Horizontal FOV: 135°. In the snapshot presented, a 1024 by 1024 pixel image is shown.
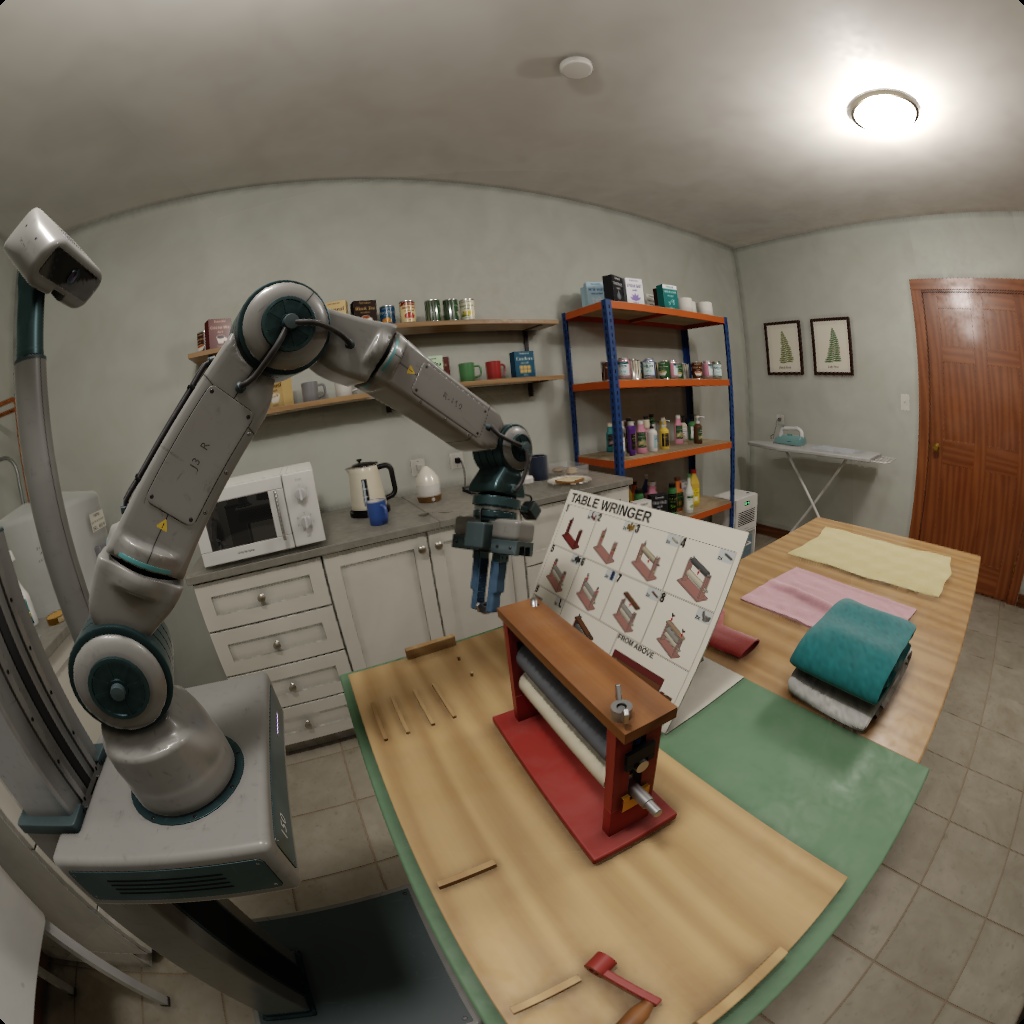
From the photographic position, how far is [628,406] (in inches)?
106.71

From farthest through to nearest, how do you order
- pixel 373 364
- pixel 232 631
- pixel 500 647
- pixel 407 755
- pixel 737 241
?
pixel 737 241
pixel 232 631
pixel 500 647
pixel 407 755
pixel 373 364

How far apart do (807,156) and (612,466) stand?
83.02 inches

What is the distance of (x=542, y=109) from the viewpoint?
1266 mm

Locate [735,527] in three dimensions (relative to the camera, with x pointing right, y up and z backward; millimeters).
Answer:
(1621, -112, -2867)

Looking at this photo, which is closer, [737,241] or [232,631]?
[232,631]

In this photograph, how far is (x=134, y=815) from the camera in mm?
261

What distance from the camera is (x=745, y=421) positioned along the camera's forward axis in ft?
11.10

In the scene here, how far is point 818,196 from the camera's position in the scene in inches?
68.44

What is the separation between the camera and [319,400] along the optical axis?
1675 mm

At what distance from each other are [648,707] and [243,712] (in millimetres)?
513

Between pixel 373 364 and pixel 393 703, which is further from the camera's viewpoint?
pixel 393 703

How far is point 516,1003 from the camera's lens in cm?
19.3

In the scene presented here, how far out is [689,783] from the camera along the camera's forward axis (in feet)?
1.39

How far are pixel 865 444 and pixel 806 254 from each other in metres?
1.55

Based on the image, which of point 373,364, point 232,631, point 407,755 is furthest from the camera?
point 232,631

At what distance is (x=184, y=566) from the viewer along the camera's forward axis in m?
0.32

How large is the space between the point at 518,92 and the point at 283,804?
2.15m

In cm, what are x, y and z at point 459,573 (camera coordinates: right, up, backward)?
(-20.8, -24.3, -169.8)

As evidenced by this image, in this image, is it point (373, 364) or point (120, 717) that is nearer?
point (120, 717)

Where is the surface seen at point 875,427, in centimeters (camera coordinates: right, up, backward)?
(267.0, 62.1, -236.6)

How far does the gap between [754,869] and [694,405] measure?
125.30 inches

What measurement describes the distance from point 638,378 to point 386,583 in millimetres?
1660
